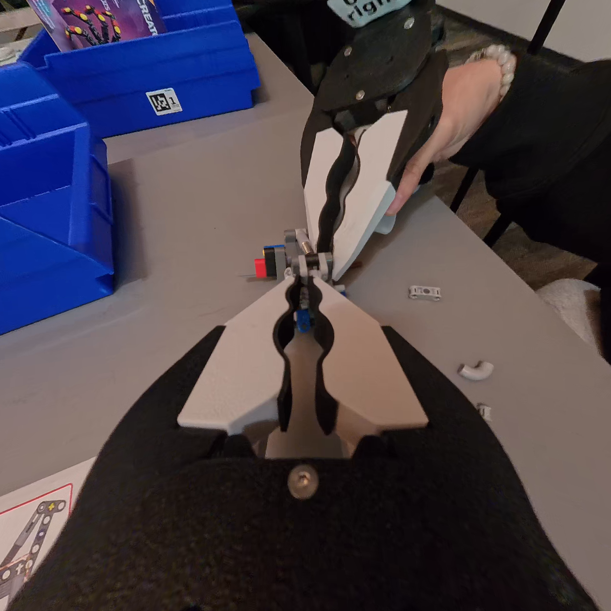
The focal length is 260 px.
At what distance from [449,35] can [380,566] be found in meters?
3.574

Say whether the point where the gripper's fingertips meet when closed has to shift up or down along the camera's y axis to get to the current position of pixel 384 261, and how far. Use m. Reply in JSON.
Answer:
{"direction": "up", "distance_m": 0.023}

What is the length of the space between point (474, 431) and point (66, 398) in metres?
0.246

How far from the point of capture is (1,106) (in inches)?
9.47

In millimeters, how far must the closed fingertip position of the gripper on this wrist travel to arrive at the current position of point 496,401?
141

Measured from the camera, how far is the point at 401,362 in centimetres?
8.2

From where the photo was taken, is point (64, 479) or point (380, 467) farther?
point (64, 479)

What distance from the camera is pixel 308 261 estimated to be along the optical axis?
0.503ft

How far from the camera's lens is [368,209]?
15.1 centimetres

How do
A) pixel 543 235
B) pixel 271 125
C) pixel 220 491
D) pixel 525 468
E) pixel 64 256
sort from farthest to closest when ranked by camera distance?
pixel 271 125, pixel 543 235, pixel 64 256, pixel 525 468, pixel 220 491

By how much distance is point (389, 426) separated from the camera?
0.064m

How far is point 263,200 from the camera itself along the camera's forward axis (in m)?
0.269

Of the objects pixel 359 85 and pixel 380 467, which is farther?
pixel 359 85

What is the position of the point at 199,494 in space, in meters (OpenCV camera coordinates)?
(-0.020, 0.035, 0.048)

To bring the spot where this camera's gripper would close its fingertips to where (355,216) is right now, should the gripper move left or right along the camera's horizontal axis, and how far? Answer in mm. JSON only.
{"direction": "right", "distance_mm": 30}

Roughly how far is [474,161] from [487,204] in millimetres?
1354

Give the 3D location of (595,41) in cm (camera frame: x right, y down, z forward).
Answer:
(179.5, -163.8, 158.8)

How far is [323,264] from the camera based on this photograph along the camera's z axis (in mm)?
151

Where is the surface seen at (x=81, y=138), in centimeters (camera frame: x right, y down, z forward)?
(-22.4, -16.7, 25.7)

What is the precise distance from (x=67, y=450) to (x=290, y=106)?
507 mm

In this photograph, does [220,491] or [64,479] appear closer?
[220,491]

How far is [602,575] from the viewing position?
0.395 feet

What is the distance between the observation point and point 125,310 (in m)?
0.215

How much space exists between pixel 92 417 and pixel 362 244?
0.214 meters

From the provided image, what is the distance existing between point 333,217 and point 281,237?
0.253 feet

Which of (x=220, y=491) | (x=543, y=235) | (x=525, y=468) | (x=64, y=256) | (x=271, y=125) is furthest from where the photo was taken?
(x=271, y=125)

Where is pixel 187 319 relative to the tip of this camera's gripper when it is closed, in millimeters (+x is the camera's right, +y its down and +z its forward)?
(-95, 26, 54)
